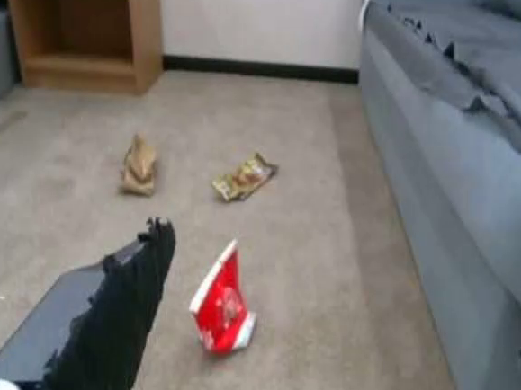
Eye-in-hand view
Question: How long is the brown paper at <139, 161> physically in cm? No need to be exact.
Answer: 14

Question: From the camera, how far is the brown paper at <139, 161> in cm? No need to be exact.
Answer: 104

